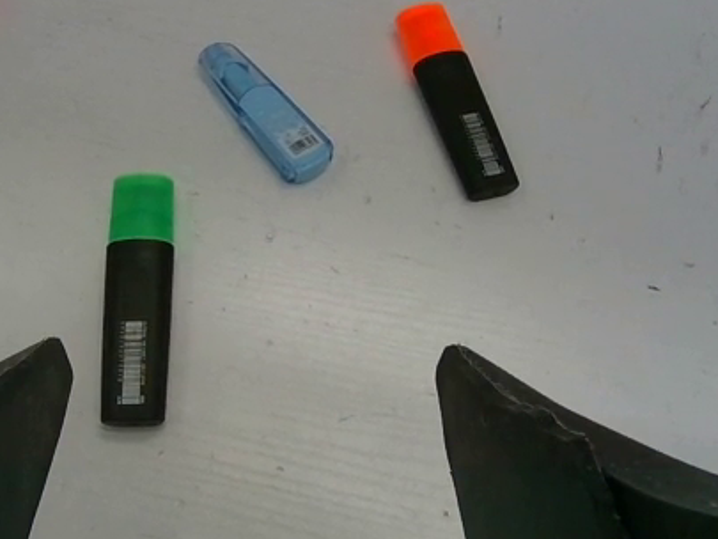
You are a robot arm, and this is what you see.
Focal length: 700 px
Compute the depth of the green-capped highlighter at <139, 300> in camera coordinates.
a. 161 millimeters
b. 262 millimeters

b. 262 millimeters

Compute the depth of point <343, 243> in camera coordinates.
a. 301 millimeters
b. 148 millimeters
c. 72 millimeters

a. 301 millimeters

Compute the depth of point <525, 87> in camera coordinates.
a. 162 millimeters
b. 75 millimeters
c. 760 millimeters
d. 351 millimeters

d. 351 millimeters

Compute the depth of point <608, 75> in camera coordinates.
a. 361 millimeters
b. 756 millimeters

a. 361 millimeters

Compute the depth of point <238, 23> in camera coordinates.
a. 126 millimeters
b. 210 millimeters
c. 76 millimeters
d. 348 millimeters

d. 348 millimeters

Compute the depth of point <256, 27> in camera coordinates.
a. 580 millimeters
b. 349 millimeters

b. 349 millimeters

